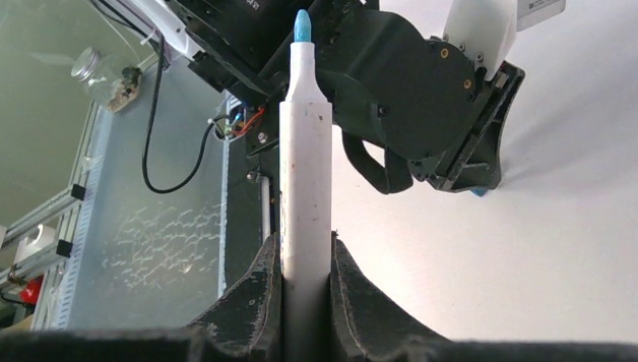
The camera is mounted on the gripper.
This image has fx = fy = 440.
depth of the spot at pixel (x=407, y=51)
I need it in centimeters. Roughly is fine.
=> Approximately 19 centimeters.
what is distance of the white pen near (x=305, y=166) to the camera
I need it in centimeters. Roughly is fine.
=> Around 11 centimeters.
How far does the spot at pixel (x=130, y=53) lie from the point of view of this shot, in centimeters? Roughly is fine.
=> The spot at pixel (x=130, y=53) sits about 94 centimeters away.
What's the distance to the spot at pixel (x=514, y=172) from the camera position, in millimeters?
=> About 383 millimeters.
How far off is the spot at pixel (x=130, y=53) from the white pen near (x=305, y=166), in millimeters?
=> Best guess: 962 millimeters.
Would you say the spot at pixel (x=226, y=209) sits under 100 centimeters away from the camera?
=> yes
